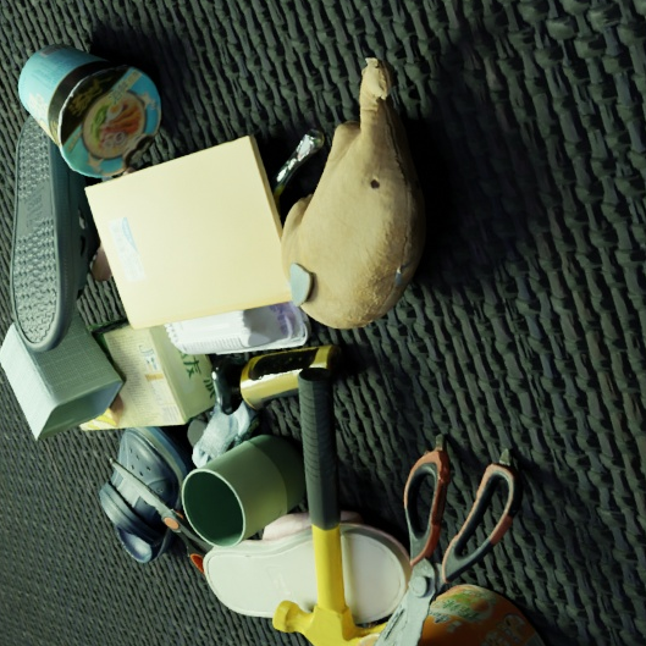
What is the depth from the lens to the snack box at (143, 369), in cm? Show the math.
Edge pixels: (81, 428), (210, 361)
Real size parallel to the image plane: about 16.2 cm
Size in the image = sqrt((210 - 81)^2 + (428 - 361)^2) = 145 px
Focal length: about 1120 px
Depth = focal length * real size / size in the image = 1120 * 16.2 / 145 = 125.1 cm
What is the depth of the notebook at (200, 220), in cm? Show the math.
Edge pixels: (110, 268), (278, 214)
Real size parallel to the image plane: about 15.8 cm
Size in the image = sqrt((278 - 110)^2 + (268 - 214)^2) = 176 px
Depth = focal length * real size / size in the image = 1120 * 15.8 / 176 = 100.5 cm
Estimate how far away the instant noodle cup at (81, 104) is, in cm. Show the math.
Edge pixels: (20, 101), (161, 101)
Real size parallel to the image plane: about 13.6 cm
Size in the image = 161 - 20 = 141 px
Depth = focal length * real size / size in the image = 1120 * 13.6 / 141 = 108.0 cm
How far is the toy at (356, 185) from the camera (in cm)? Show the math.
Edge pixels: (378, 59), (339, 328)
Real size parallel to the image plane: about 20.5 cm
Size in the image = sqrt((378 - 339)^2 + (328 - 59)^2) = 272 px
Depth = focal length * real size / size in the image = 1120 * 20.5 / 272 = 84.4 cm
